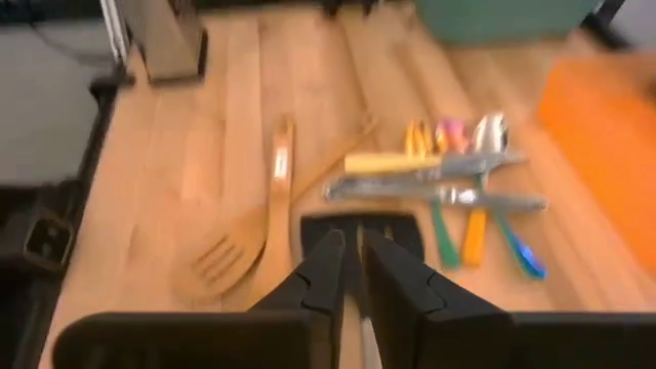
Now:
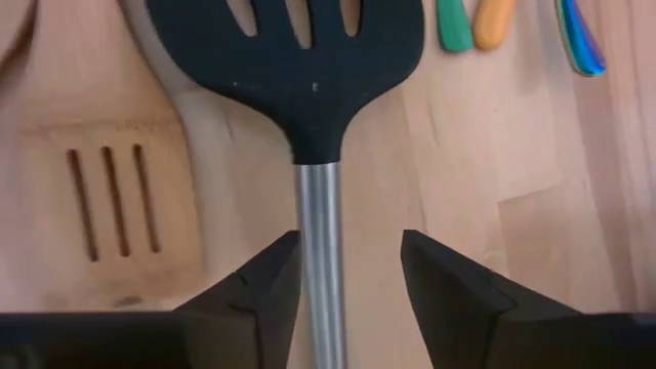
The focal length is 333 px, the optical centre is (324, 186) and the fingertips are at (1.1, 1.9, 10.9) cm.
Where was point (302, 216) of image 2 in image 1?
[363, 348]
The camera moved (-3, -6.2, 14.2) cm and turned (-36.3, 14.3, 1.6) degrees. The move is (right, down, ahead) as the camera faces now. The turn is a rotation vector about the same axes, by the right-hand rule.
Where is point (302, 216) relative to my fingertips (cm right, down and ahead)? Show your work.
Match in image 1: (363, 348)
Lens distortion: small
Without the rotation = (363, 348) rotated by (36.3, -14.3, -1.6) degrees = (278, 124)
Parallax in y = 124 - 216 = -92 px
Pixels from centre = 124 - 186 = -62 px
Depth = (focal length * move down - pixels from centre * move ahead) / parallax = (333 * (-6.2) - (-62) * 14.2) / (-92) = (-2064.6 - (-880.4)) / (-92) = -1184.2 / (-92) = 12.9 cm
Right of the camera = (x - centre x) * depth / focal length = (302 - 324) * 12.9 / 333 = -0.9 cm
Down from the camera = (y - centre y) * depth / focal length = (216 - 186) * 12.9 / 333 = 1.2 cm
From the fingertips = (right, down, depth) - fingertips = (-0.9, 1.2, 12.9) - (1.1, 1.9, 10.9) = (-2.0, -0.7, 2.0) cm
Is that point where the fingertips would close? no
